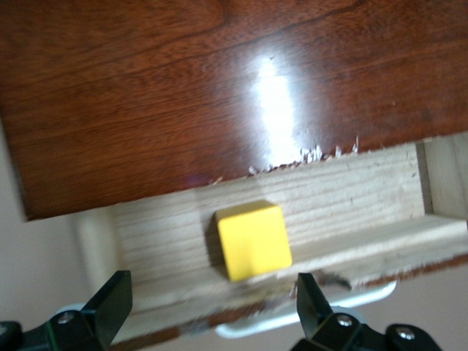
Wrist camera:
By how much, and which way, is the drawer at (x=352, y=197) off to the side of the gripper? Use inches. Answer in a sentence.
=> Laterally, the drawer at (x=352, y=197) lies away from the gripper tips by 4.9 inches right.
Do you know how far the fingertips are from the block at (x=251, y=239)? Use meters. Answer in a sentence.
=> The separation between the fingertips and the block at (x=251, y=239) measures 0.059 meters.
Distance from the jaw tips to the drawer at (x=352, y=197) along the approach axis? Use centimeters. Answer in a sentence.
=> Only counting the approach direction, the drawer at (x=352, y=197) is forward of the fingertip plane by 11.1 centimeters.
